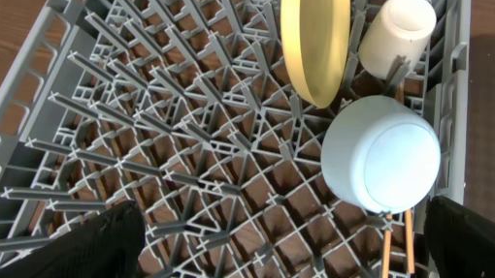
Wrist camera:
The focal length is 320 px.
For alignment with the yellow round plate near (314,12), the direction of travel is right.
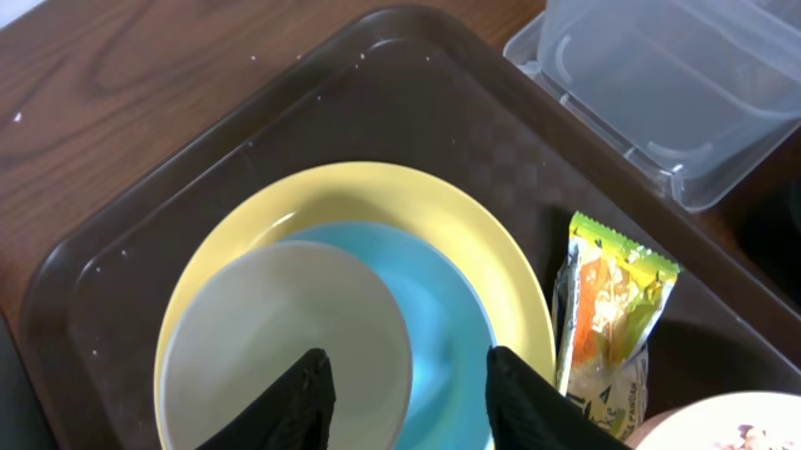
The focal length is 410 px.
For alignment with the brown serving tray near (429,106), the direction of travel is right.
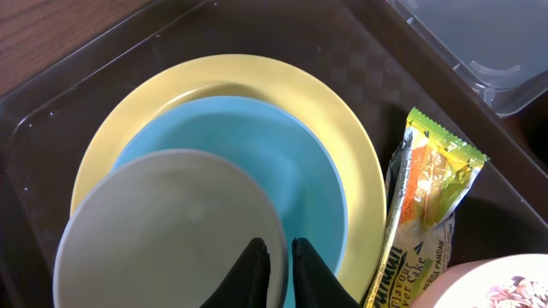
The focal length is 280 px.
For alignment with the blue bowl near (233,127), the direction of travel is left.
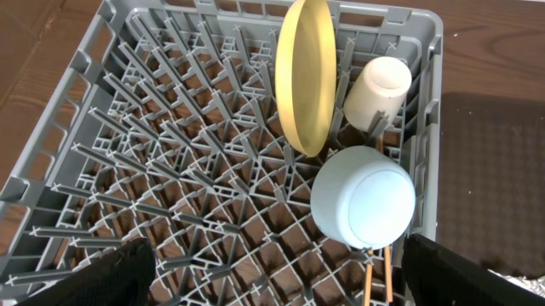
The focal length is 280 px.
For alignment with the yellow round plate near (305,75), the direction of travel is right.
